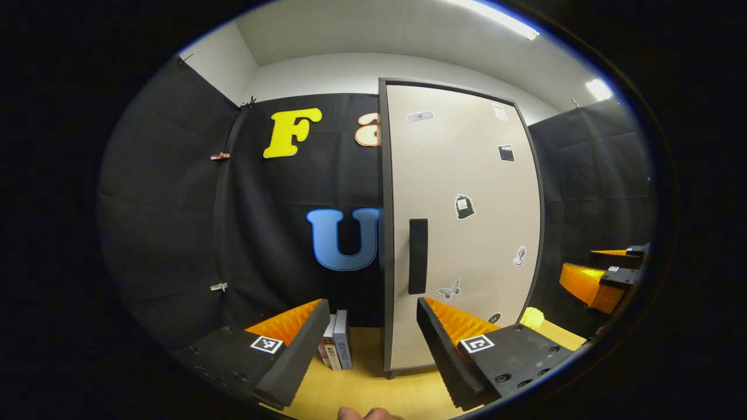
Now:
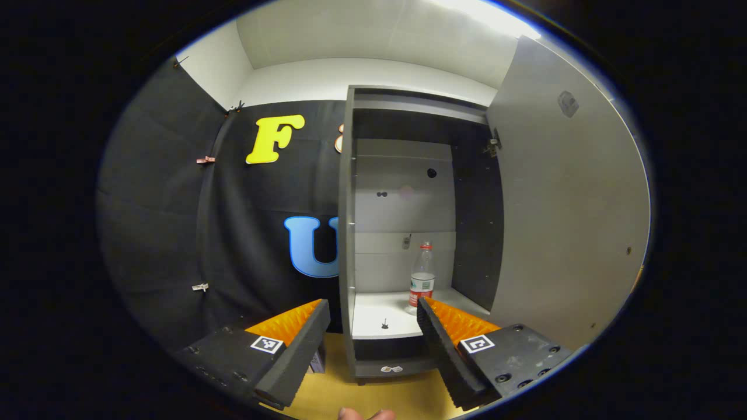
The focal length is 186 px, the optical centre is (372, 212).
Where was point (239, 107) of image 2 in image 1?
[251, 102]
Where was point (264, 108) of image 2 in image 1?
[277, 102]
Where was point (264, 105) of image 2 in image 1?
[278, 100]
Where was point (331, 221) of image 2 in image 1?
[355, 213]
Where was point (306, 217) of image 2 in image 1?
[329, 209]
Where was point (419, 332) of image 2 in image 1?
hidden
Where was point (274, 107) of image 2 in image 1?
[288, 101]
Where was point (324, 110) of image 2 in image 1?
[340, 103]
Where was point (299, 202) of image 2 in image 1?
[321, 194]
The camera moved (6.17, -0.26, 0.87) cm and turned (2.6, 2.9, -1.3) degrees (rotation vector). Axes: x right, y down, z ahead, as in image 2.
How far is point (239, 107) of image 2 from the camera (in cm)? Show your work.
Match in image 1: (251, 102)
Lens distortion: too large to triangulate
Depth: about 75.8 cm
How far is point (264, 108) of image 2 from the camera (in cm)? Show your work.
Match in image 1: (277, 102)
Lens distortion: too large to triangulate
Depth: about 78.4 cm
